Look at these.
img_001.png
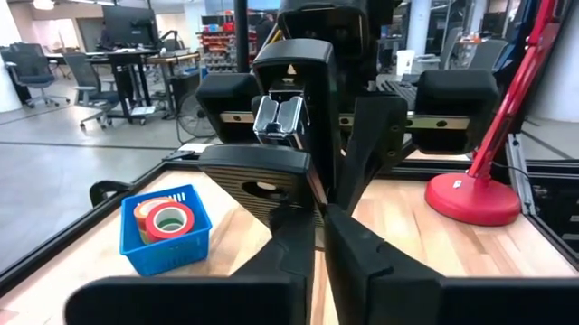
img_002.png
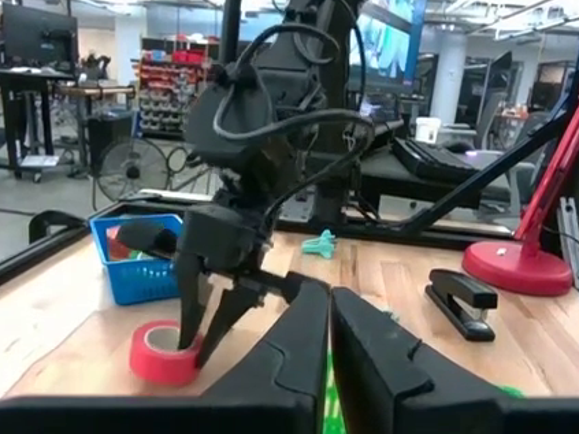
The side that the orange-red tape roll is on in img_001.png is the left.
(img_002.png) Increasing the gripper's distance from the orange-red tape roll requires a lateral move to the right.
